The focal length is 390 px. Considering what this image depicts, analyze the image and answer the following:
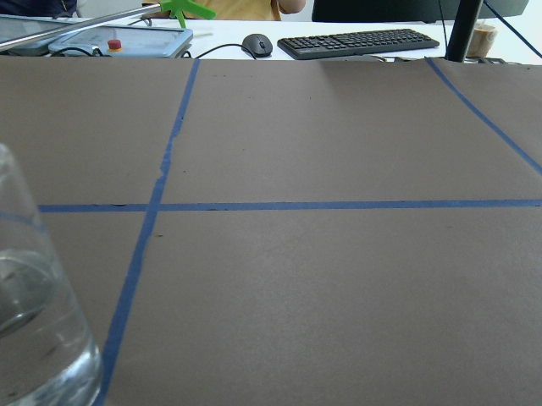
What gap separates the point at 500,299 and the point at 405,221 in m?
0.097

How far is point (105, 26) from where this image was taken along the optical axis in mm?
1041

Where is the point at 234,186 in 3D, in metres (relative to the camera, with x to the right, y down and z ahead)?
(-0.037, -0.015, 0.379)

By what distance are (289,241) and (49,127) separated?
1.077 feet

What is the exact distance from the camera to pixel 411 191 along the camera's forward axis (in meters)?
0.385

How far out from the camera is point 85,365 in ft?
0.692

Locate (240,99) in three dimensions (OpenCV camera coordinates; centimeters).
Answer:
(-4.4, -14.2, 54.1)

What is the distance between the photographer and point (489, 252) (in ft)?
1.057

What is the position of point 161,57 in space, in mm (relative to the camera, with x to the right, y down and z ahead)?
(-249, -326, 881)

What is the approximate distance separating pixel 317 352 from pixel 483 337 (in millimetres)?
112

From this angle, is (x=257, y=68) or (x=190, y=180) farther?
(x=257, y=68)

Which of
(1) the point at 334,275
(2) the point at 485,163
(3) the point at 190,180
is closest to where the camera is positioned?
(1) the point at 334,275

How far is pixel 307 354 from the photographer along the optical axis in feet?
0.800

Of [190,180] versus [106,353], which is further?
[190,180]

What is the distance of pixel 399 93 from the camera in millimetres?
579

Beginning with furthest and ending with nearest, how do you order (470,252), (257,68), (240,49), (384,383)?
(240,49), (257,68), (470,252), (384,383)

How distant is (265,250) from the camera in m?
0.313

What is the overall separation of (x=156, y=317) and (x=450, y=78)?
1.949ft

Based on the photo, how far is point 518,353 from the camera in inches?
9.85

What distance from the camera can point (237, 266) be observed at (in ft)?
0.978

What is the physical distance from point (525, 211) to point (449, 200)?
0.228 feet

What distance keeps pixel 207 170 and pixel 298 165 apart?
9.6 cm

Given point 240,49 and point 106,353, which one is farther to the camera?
point 240,49
